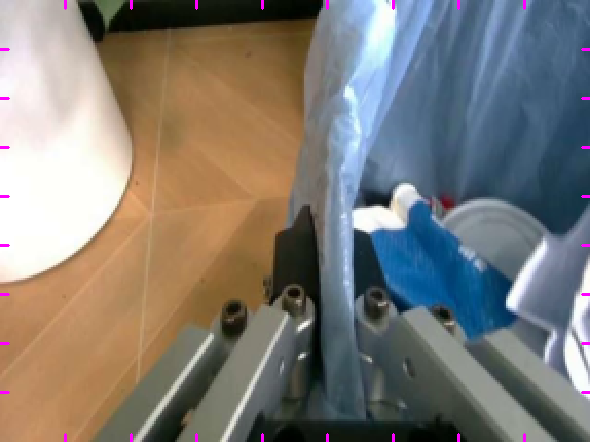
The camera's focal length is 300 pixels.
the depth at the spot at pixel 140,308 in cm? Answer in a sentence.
The camera is 49.0 cm from the spot at pixel 140,308.
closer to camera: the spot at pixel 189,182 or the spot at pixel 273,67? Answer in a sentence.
The spot at pixel 189,182 is closer to the camera.
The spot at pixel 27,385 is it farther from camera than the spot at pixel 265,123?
no
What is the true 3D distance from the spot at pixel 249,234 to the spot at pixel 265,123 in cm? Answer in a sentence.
They're about 21.3 cm apart.
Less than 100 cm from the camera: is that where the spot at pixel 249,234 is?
yes
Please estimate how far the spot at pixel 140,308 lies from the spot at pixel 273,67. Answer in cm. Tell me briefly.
Around 50.7 cm, point to point.
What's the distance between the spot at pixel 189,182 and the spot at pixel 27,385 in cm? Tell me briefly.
Somewhere around 34.1 cm.
